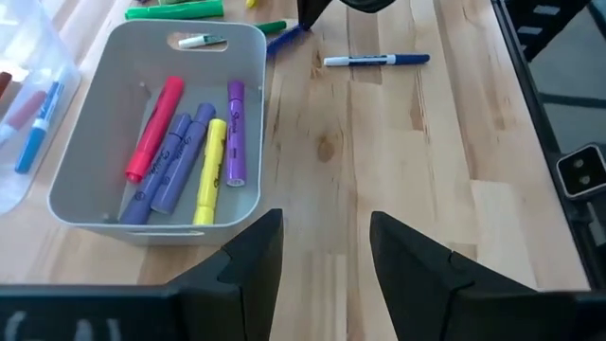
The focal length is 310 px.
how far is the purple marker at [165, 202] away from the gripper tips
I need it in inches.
8.3 in

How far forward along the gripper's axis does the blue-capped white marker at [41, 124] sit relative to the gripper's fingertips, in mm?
201 mm

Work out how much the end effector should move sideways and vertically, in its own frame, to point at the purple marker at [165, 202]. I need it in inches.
5.3 in left, then 2.4 in down

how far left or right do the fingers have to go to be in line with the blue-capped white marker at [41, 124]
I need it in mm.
271 mm left

